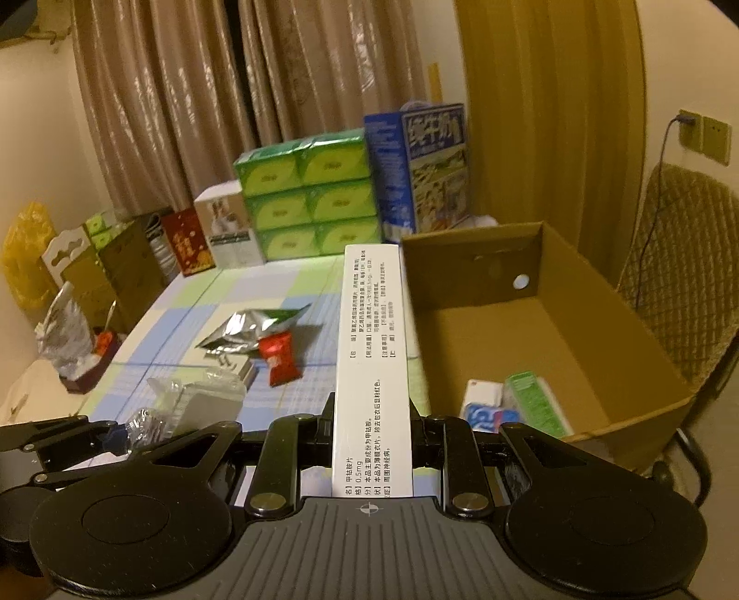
what depth is the spot at [254, 159] at
=> 604 millimeters.
closer to camera: the spot at [511, 396] or the spot at [190, 160]?
=> The spot at [511, 396].
Estimate the distance from the camera to the spot at [585, 462].
=> 64 millimeters.
How far into the scene is the spot at [632, 265], counting from the camera?
=> 701 millimeters.
What depth does the camera see the spot at [110, 416] at?
=> 442 millimeters.
Compute the depth of the spot at [550, 93] in camera coordinates.
=> 584 millimeters.
Estimate, in the real 3D scene, the distance from the spot at [511, 396] to the spot at [254, 159].
=> 608 millimeters.
Judging from the image, how far is the spot at [550, 93] from the spot at [585, 462]?
=> 842 millimeters.
